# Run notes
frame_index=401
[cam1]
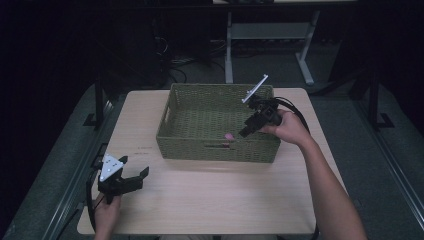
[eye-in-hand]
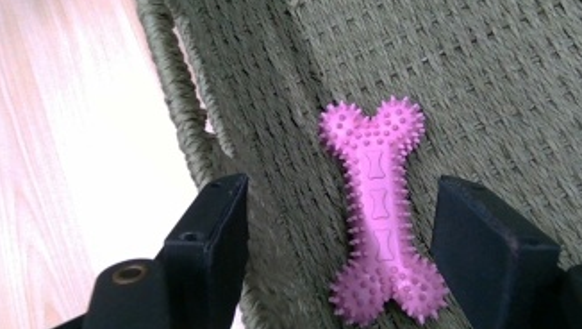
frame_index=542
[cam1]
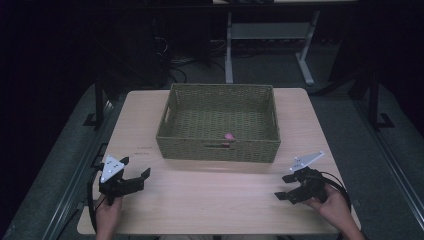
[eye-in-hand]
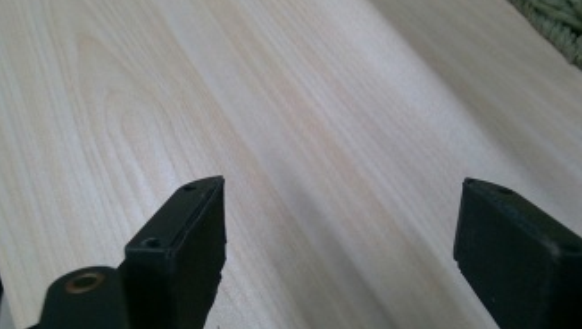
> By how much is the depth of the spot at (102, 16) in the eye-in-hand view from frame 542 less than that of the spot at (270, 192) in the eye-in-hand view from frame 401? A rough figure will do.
4 centimeters
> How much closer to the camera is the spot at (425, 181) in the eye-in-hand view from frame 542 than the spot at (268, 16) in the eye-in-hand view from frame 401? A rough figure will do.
13 centimeters
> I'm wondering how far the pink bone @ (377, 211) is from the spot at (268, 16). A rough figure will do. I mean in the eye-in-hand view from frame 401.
About 15 centimeters
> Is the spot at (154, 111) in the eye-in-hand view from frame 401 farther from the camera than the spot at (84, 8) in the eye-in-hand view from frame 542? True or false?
True
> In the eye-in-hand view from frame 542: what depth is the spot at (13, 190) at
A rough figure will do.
About 16 centimeters
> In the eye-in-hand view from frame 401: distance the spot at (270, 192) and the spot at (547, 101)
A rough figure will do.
About 17 centimeters
